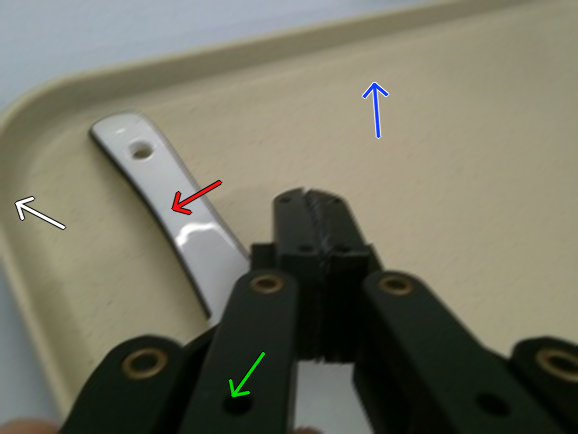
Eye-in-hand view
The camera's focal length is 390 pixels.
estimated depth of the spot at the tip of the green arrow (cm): 5
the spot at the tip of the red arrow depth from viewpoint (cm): 11
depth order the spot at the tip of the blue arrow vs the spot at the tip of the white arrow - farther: spot at the tip of the blue arrow
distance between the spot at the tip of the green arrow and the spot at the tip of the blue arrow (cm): 15
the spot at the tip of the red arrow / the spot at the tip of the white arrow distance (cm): 4
